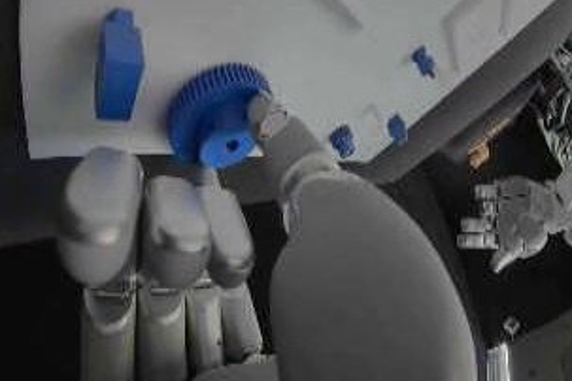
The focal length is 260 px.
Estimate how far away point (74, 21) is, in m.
0.063
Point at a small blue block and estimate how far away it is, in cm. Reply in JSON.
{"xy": [119, 63], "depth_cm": 6.0}
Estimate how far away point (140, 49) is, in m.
0.065
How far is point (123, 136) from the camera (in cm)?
12.1
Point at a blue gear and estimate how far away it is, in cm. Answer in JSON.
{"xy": [216, 114], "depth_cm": 12.0}
